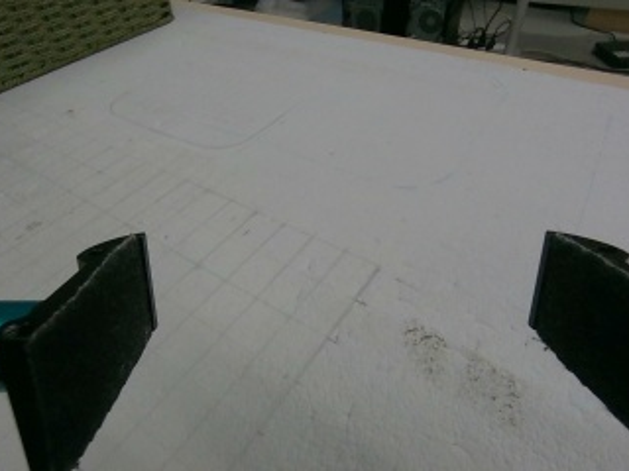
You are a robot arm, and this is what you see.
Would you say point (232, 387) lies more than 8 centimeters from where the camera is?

Yep

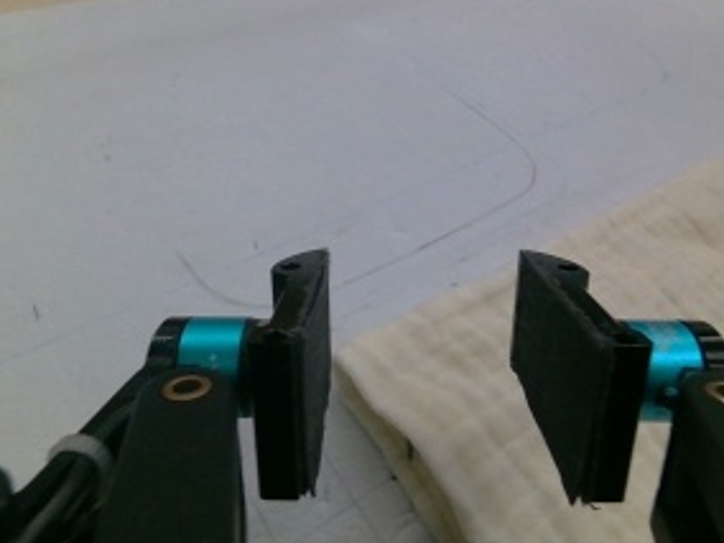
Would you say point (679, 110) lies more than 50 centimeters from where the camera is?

Nope

